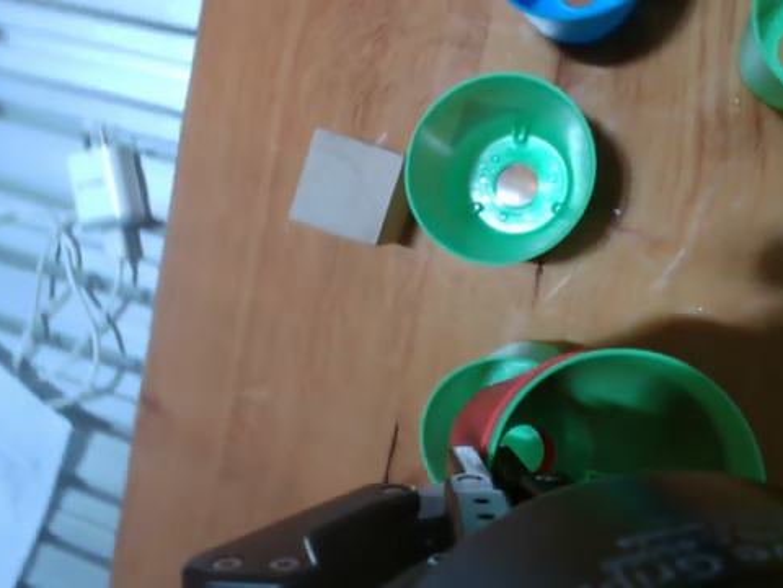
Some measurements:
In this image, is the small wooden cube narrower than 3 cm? No.
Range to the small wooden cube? 36.2 cm.
